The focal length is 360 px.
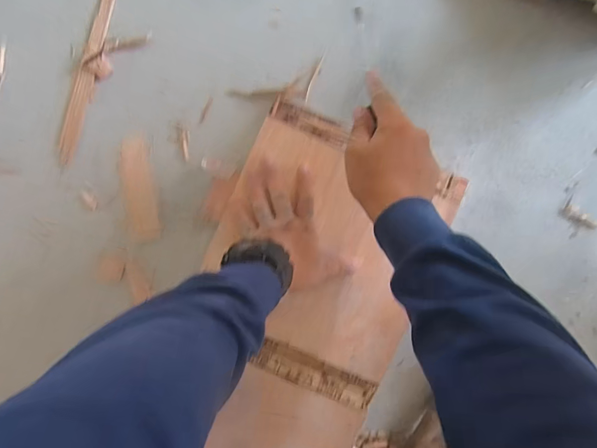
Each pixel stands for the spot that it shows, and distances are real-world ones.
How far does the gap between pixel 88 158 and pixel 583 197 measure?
2.197ft

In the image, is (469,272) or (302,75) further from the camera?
(302,75)

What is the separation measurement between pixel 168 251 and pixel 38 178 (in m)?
0.187

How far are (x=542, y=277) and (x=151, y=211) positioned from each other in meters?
0.540

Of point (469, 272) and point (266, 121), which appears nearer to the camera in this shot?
point (469, 272)

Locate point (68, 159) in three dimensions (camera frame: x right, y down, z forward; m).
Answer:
(-0.293, -0.082, 0.461)

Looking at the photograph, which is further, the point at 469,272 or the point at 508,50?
the point at 508,50

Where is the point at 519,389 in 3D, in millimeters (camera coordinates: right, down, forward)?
(116, 87, 191)

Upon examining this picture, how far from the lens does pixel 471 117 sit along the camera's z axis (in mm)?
486

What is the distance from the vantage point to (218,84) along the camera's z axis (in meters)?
0.467

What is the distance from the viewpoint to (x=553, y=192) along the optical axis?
0.502m

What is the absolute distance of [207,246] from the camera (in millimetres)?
471

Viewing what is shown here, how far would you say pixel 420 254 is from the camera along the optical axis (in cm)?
27.2

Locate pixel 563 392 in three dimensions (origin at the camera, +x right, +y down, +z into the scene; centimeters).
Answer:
(13.2, 8.4, 18.1)

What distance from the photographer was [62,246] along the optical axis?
470mm

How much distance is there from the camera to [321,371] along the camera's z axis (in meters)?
0.477

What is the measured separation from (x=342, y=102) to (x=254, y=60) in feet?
0.420

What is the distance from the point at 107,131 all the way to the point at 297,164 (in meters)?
0.246

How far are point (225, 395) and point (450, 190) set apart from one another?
37.1cm

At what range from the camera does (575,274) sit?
510 millimetres

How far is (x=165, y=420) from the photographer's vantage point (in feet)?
0.607

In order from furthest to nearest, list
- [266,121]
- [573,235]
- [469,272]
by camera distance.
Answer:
[573,235], [266,121], [469,272]

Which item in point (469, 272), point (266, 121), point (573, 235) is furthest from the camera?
point (573, 235)
